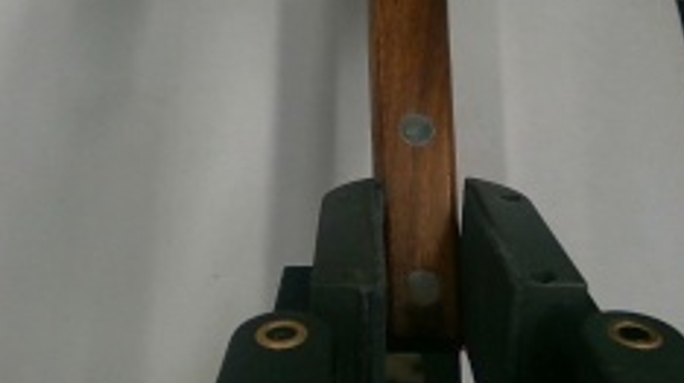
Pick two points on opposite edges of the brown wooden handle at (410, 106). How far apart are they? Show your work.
Physical size: about 1.2 cm
Edge pixels: (373, 108), (452, 105)
Size in pixels = sqrt((452 - 373)^2 + (108 - 105)^2) = 79 px
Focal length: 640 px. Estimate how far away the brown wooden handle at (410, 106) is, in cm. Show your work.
Depth = focal length * physical size / size in pixels = 640 * 1.2 / 79 = 9.7 cm
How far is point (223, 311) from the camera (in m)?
0.159
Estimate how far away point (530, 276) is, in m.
0.072
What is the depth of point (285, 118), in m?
0.180
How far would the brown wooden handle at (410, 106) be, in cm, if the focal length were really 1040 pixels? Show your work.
Depth = focal length * physical size / size in pixels = 1040 * 1.2 / 79 = 15.8 cm
